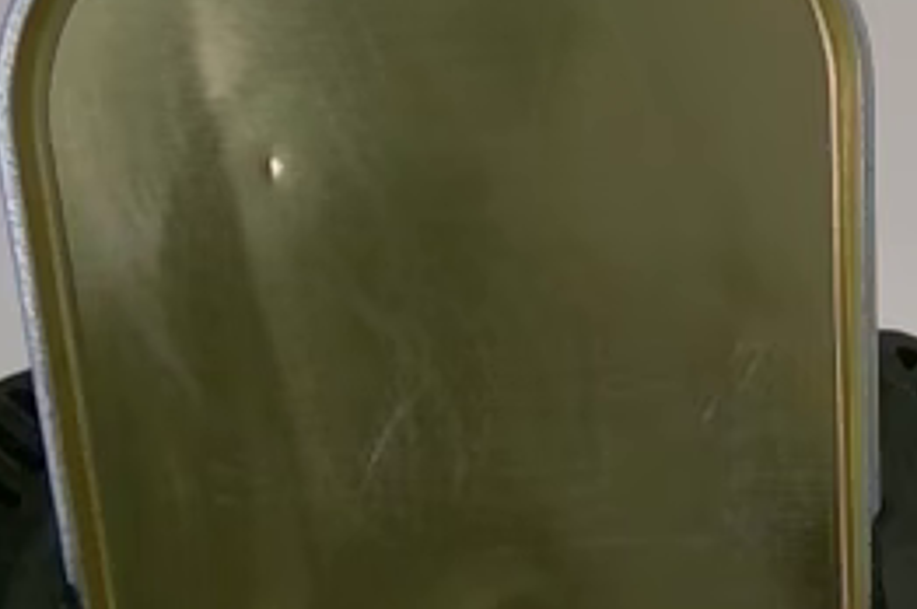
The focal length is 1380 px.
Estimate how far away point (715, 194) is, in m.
0.089
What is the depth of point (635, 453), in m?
0.090
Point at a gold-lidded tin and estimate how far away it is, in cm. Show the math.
Position in the image: (435, 145)
Endpoints: (57, 480), (869, 464)
Apparent size = √((869 - 57)² + (480 - 464)²) = 812 px
Real size ≈ 5.2 cm
Distance = focal length · real size / apparent size = 1380 · 5.2 / 812 = 8.8 cm
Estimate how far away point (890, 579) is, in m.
0.086
